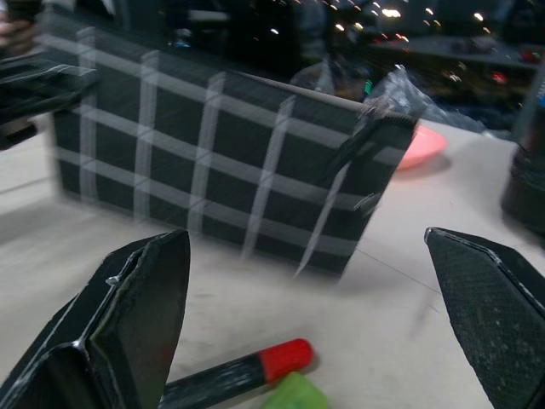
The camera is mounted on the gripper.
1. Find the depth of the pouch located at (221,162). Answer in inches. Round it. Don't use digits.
Eight inches
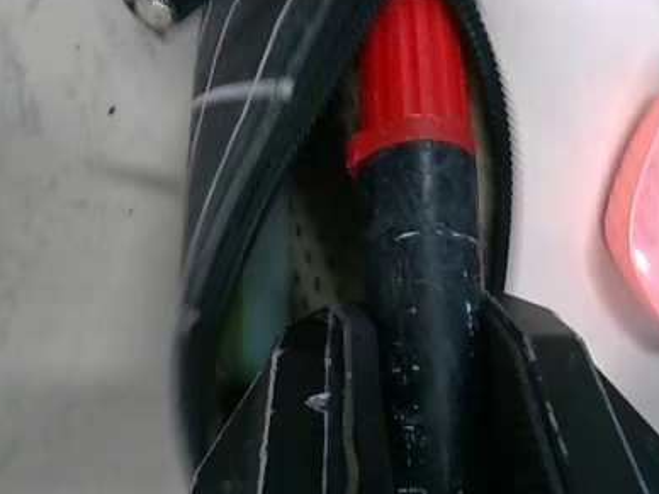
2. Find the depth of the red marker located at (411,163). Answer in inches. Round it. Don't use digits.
Four inches
